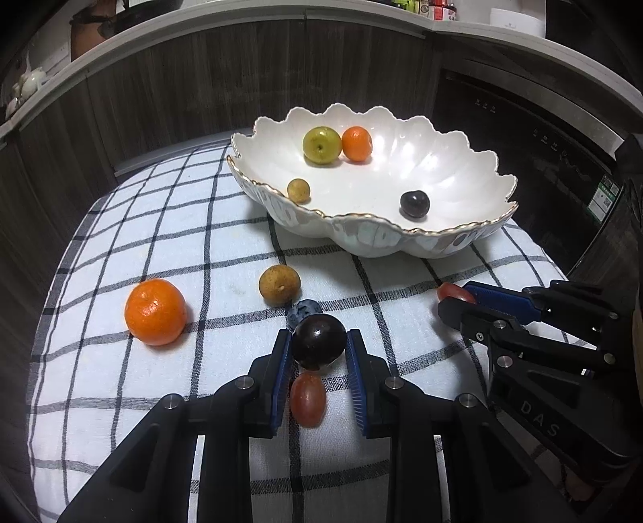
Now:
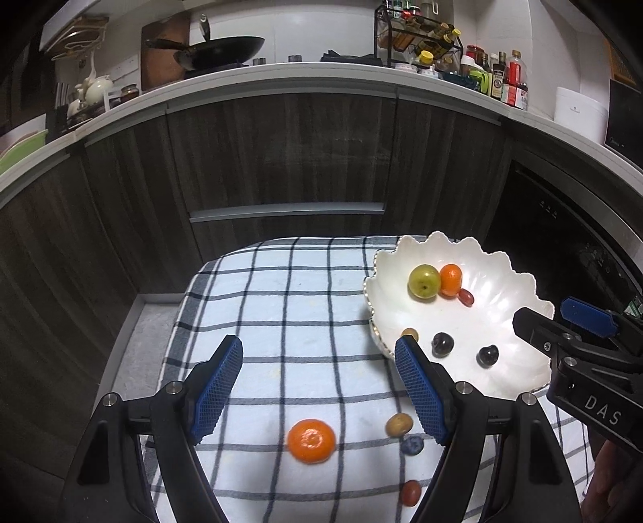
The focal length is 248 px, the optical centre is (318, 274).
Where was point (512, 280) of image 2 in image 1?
[439, 143]
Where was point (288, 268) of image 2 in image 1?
[182, 168]
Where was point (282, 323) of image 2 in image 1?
[162, 209]
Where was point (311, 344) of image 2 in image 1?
[186, 219]
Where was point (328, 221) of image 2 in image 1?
hidden
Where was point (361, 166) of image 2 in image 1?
[274, 86]
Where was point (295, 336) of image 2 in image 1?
[171, 217]
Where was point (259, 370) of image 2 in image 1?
[127, 255]
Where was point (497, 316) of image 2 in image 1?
[426, 178]
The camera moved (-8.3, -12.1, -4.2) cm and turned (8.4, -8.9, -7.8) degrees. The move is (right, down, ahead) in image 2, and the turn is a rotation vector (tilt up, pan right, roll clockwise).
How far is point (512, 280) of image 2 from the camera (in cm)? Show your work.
Same point in image 1: (439, 143)
Lens distortion: too large to triangulate
Estimated depth ≈ 29.8 cm
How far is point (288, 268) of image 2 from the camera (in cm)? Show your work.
Same point in image 1: (182, 168)
Lens distortion: too large to triangulate
Estimated depth ≈ 38.7 cm
